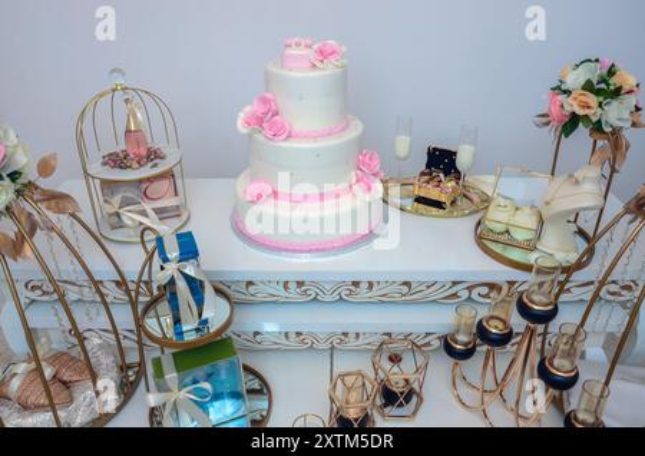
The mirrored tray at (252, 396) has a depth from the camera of 157 cm.
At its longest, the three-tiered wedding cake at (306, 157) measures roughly 47 cm.
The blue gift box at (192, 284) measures 8 cm across.
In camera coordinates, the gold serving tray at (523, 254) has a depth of 158 cm.
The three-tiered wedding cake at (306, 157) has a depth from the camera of 151 cm.
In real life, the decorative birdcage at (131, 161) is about 42 cm long.
